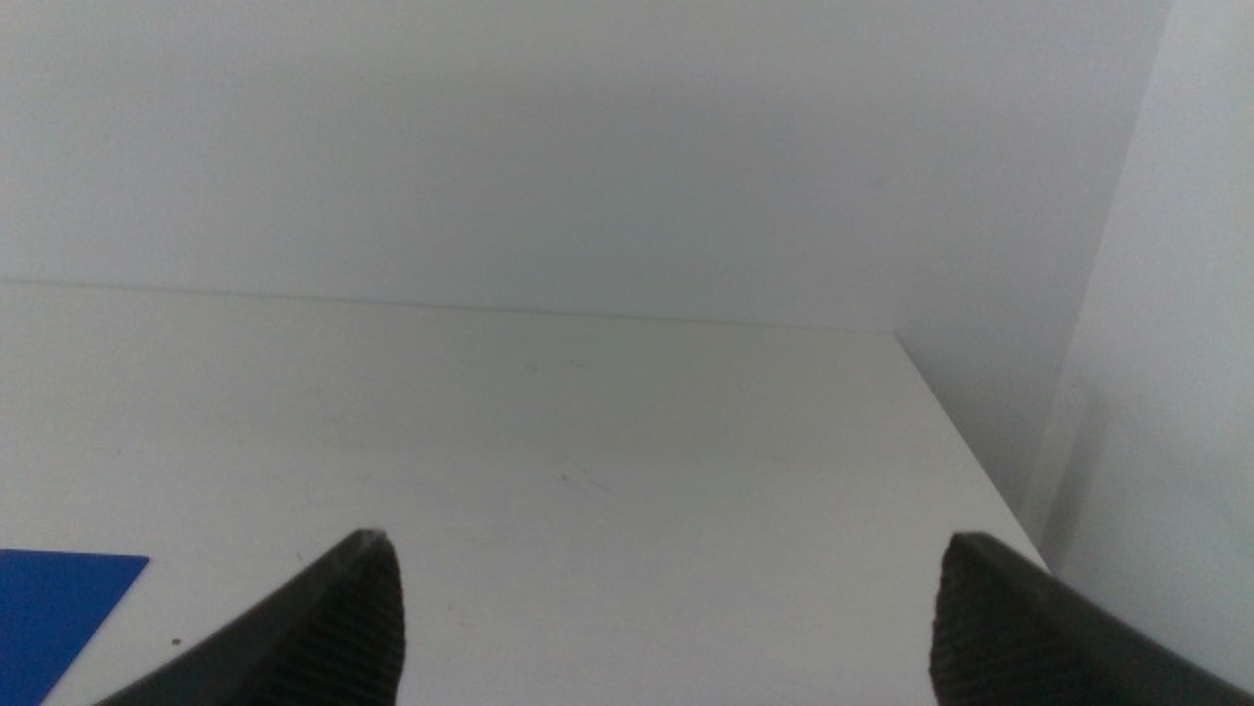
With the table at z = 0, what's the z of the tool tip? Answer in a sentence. The tips are 178 millimeters up.
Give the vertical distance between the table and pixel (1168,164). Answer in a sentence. Its height is 147 millimeters.
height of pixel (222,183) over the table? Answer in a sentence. Its height is 83 millimeters.
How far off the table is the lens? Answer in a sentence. It's 256 millimeters up.
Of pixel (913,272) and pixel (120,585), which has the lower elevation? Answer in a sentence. It's pixel (120,585).
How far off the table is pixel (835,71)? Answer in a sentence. It's 186 millimeters up.
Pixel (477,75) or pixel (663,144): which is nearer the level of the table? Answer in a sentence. It's pixel (663,144).
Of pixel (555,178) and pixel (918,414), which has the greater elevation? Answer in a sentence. Pixel (555,178) is higher.
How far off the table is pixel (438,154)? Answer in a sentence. It's 114 millimeters up.
